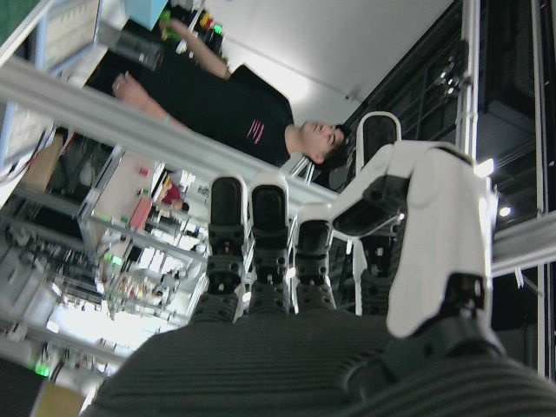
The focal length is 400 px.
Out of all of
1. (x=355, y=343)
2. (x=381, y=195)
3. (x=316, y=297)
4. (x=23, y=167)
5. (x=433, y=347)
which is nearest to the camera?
(x=433, y=347)

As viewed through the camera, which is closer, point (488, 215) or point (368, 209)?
point (488, 215)

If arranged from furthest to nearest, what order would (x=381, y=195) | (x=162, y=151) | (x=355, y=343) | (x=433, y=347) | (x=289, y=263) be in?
(x=162, y=151) → (x=289, y=263) → (x=381, y=195) → (x=355, y=343) → (x=433, y=347)

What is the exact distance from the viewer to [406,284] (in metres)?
0.096

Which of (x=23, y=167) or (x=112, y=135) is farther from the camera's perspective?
(x=23, y=167)

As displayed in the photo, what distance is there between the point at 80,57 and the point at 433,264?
3.609ft

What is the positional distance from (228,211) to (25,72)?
0.573 metres

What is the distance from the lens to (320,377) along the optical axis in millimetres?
87

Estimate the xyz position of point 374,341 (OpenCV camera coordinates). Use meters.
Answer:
(0.024, 0.032, 0.099)

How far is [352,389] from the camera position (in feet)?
0.262

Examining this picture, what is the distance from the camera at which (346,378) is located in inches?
3.35

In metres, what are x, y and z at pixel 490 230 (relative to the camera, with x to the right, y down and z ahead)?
(0.052, 0.005, 0.099)

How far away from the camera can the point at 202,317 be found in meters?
0.161

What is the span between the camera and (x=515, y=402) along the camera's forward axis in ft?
0.209

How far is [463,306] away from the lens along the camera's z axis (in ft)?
0.285

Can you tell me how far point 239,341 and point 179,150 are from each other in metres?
0.536

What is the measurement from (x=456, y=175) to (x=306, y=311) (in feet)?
0.345

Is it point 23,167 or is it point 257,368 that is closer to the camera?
point 257,368

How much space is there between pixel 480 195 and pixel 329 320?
0.052 meters

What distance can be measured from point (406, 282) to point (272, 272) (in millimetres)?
105

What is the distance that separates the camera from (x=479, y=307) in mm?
86

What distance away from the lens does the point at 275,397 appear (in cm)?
8.3

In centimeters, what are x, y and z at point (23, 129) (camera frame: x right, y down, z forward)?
(-59.1, -18.8, 92.6)
